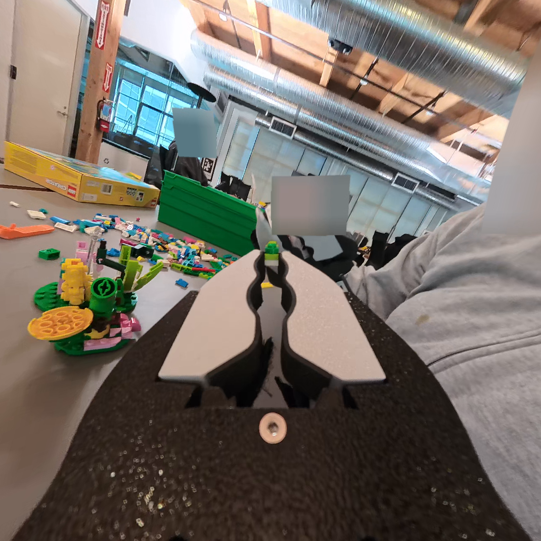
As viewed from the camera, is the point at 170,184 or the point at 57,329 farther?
the point at 170,184

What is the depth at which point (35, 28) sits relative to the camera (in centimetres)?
301.7

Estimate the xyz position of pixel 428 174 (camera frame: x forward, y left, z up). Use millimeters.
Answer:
(4753, -3307, 2015)

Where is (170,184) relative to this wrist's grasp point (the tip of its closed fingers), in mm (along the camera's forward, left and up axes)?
(425, 250, 206)

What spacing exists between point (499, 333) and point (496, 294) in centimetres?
4.4

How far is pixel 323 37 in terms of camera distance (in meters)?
3.38

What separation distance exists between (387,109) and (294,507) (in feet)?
17.73

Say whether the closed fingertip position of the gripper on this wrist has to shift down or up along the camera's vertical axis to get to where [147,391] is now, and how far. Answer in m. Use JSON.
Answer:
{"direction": "down", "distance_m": 0.041}

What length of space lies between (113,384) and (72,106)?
570.4 centimetres

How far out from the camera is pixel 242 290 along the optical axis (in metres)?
0.10

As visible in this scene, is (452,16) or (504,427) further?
(452,16)

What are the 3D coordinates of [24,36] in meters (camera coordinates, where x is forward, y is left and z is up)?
(2.943, 3.194, 3.034)

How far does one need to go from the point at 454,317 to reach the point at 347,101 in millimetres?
5125

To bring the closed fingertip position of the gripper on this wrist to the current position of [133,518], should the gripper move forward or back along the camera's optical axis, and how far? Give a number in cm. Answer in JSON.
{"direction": "back", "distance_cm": 10.6}

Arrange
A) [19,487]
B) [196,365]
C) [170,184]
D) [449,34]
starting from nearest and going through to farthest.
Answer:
[196,365]
[19,487]
[170,184]
[449,34]

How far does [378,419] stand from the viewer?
5.2 centimetres

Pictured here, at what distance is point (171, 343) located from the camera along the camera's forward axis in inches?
2.85

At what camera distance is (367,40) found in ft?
7.13

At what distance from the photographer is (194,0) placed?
3178 mm

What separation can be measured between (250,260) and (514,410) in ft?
0.64

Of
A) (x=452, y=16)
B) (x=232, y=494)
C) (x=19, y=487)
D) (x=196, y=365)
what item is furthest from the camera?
(x=452, y=16)

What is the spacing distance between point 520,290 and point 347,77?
524.9 cm

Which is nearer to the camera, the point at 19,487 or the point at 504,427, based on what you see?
the point at 19,487

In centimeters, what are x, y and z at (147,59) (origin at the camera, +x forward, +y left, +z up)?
(430.5, 232.7, 400.0)

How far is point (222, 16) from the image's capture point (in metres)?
3.75

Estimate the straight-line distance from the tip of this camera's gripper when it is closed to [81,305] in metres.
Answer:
0.15

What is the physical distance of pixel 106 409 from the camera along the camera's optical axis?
0.06 metres
